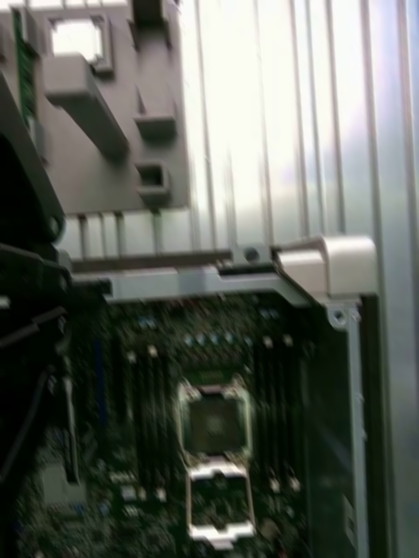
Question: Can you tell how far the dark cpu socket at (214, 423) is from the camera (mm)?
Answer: 359

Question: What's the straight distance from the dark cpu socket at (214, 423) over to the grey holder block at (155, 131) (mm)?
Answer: 307

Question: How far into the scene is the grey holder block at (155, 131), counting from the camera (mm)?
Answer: 354

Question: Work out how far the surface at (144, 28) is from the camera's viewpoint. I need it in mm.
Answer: 360

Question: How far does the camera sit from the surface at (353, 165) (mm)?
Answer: 371

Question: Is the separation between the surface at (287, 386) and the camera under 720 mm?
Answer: yes

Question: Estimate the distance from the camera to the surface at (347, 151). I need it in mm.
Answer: 370

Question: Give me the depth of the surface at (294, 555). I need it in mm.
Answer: 367

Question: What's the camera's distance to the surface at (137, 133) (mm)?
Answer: 364

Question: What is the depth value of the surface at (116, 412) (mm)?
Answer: 359

